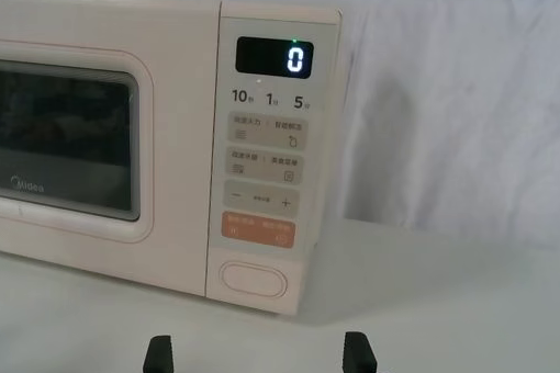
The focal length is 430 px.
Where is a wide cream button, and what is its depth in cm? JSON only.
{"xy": [246, 278], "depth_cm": 35.9}
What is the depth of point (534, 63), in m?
0.54
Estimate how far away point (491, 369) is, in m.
0.34
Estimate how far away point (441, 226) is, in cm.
64.1
